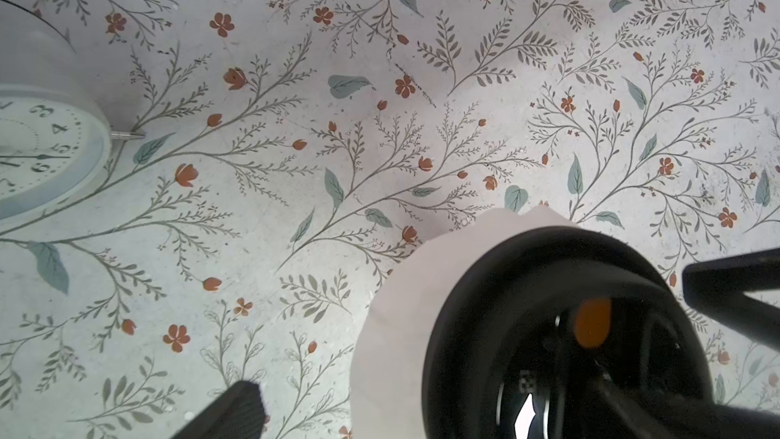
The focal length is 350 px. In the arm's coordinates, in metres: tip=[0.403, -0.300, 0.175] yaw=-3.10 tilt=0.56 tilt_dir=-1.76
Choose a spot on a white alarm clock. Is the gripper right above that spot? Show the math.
White alarm clock: at (30, 126)
Where the gripper would land: (397, 290)
Error right in the image ≈ -0.194 m
Error up in the image ≈ 0.094 m
Image right, in the arm's axes = (cos(yaw), sin(yaw)) = (cos(-3.10), sin(-3.10)) = (-0.999, -0.042)
Image up, in the arm's axes = (-sin(yaw), cos(yaw)) = (0.042, -0.999)
Move = error right × image right + error up × image up = -0.194 × (-0.999, -0.042) + 0.094 × (0.042, -0.999) = (0.198, -0.086) m
New position = tip + move = (0.403, -0.300) + (0.198, -0.086) = (0.601, -0.386) m
Distance to move = √(0.198² + (-0.086)²) = 0.216 m
Lined up (within 0.02 m)? 0.216 ≥ 0.02, so no
